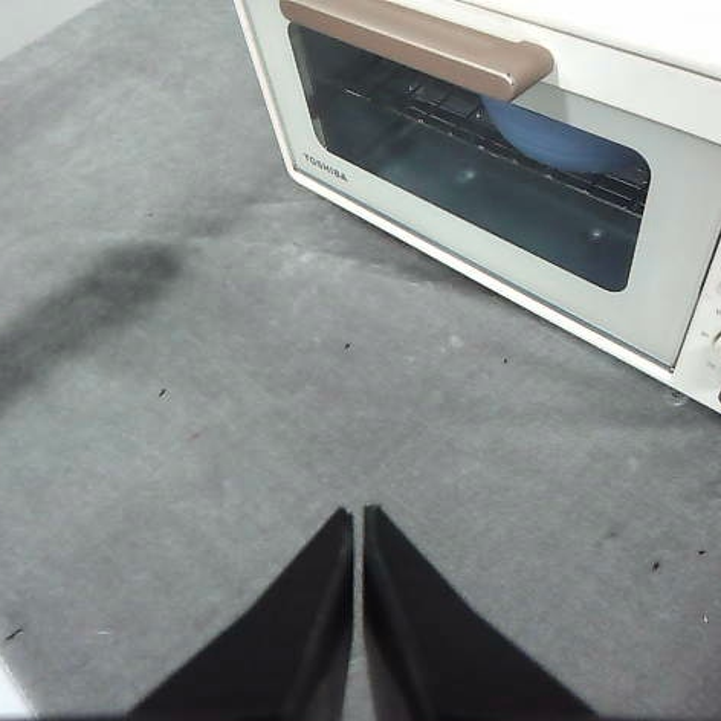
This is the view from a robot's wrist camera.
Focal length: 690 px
Q1. For my lab report, what is the width of the blue bowl @ (561, 135)?
A1. 0.8 inches.

Q2. Depth of the blue bowl @ (561, 135) from the viewer?
[A] 12.0 inches
[B] 21.3 inches
A2. A

